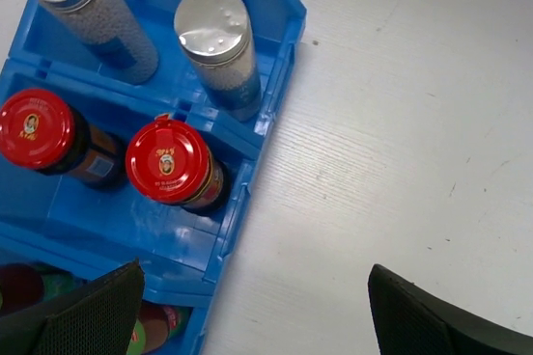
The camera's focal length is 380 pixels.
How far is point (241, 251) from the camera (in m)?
0.43
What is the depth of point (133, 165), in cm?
29.4
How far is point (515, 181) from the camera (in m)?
0.41
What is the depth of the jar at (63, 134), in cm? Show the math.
Real span ≈ 6.0 cm
Edges: (50, 175), (72, 108)
Span in the image = √((72 - 50)² + (175 - 108)²) = 71 px
Distance from the camera = focal length · real span / span in the image = 380 · 6.0 / 71 = 32.1 cm
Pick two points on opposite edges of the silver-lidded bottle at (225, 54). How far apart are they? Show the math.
Real span ≈ 5.4 cm
Edges: (190, 61), (254, 50)
Span in the image = √((254 - 190)² + (61 - 50)²) = 65 px
